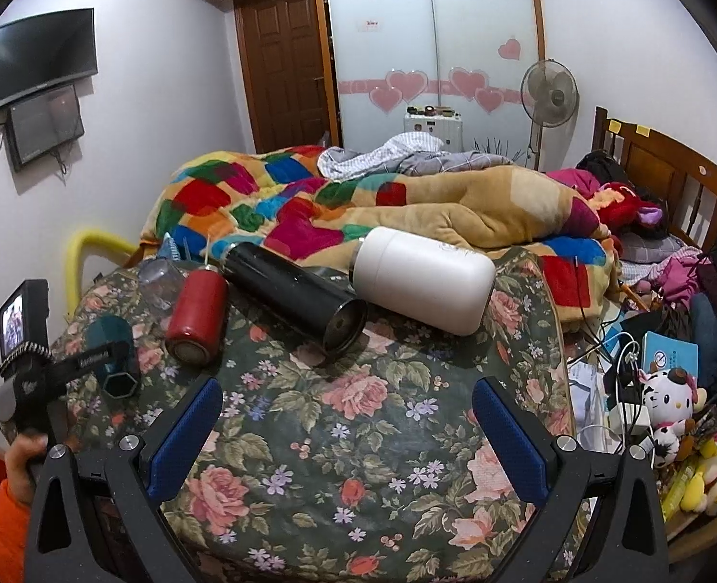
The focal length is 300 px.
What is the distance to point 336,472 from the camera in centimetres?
19.8

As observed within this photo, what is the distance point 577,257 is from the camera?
1.543 feet

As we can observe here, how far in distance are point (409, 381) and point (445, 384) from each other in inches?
1.30

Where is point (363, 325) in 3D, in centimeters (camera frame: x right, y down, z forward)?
(0.5, 3.4, 29.5)

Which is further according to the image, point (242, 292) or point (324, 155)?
point (324, 155)

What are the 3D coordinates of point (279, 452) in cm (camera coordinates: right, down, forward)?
(-6.3, 13.2, 21.1)

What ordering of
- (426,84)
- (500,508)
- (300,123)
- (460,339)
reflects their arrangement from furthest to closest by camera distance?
1. (300,123)
2. (426,84)
3. (460,339)
4. (500,508)

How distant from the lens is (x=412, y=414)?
9.12 inches

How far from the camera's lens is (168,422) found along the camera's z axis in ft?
0.248

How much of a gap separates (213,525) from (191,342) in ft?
0.563

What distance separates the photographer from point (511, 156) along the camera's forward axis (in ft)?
5.822

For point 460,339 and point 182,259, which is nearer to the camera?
point 460,339

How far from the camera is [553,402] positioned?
27.6 centimetres

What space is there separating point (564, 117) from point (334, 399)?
182.9 centimetres

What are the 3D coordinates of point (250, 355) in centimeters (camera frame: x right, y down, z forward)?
(-11.2, 6.6, 29.0)

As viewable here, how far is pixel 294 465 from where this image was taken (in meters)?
0.204

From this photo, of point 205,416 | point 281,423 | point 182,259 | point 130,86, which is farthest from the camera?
point 130,86

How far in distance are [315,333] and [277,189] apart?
74.7 cm

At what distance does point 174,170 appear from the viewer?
5.077 ft

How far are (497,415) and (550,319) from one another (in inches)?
13.00

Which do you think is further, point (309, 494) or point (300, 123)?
point (300, 123)

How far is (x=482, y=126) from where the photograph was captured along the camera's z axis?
5.573ft

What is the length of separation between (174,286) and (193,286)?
4.6cm
